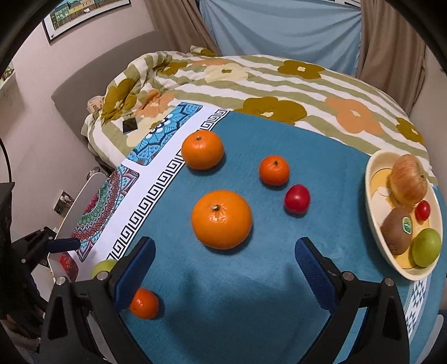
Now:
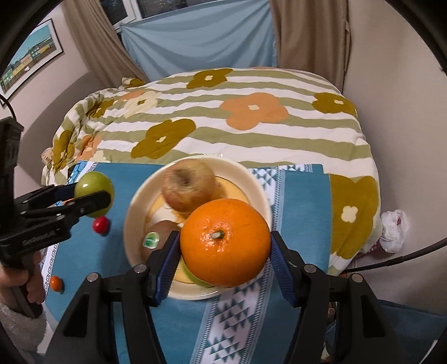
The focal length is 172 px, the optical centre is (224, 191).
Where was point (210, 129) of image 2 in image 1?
[323, 121]
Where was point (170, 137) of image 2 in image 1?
[279, 115]
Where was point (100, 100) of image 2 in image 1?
[168, 60]
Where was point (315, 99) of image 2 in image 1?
[397, 123]
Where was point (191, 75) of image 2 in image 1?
[280, 60]
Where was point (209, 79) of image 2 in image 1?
[302, 70]
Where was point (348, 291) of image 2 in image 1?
on the gripper
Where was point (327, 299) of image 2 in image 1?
on the gripper
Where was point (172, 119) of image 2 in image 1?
[278, 98]
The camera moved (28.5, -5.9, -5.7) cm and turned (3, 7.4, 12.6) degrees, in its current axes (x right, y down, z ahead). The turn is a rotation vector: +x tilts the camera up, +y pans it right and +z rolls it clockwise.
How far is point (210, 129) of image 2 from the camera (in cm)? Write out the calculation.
In image 1: (323, 121)
Lens distortion: too large to triangulate
Depth: about 62.6 cm
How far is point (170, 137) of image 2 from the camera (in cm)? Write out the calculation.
In image 1: (279, 115)
Lens distortion: too large to triangulate
Depth: about 64.8 cm
